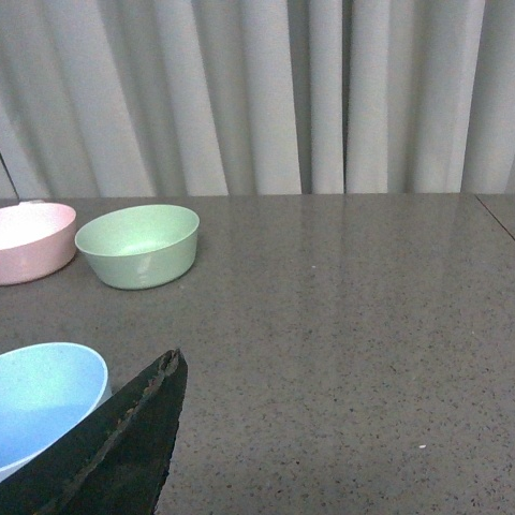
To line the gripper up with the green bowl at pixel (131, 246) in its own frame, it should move 210 mm left and 152 mm down.
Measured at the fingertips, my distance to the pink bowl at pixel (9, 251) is 413 mm.
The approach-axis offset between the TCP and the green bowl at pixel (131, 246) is 343 mm.
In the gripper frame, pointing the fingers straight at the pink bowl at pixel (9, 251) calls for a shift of 291 mm left and 119 mm down.
